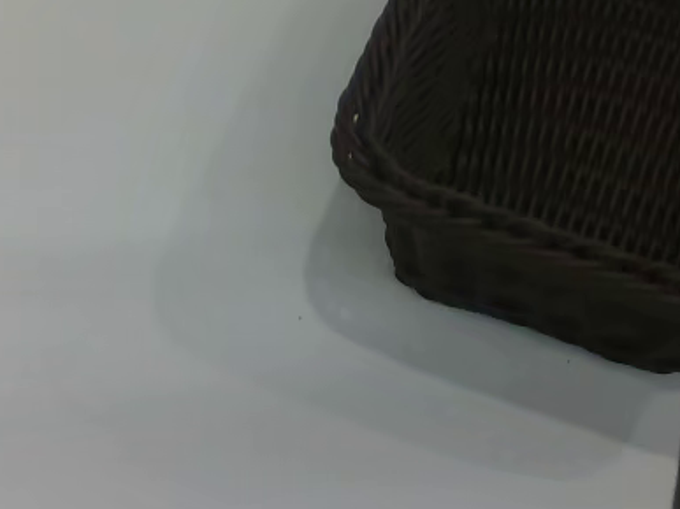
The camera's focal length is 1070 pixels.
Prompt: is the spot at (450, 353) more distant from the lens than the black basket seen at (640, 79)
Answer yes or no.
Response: No

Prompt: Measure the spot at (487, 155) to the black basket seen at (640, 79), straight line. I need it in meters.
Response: 0.09 m

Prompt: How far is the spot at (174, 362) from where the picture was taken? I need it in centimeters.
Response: 45 cm

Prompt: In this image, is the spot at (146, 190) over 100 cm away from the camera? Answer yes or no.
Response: No

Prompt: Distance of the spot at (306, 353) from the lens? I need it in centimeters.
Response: 45 cm

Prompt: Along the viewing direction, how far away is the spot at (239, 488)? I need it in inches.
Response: 17 in

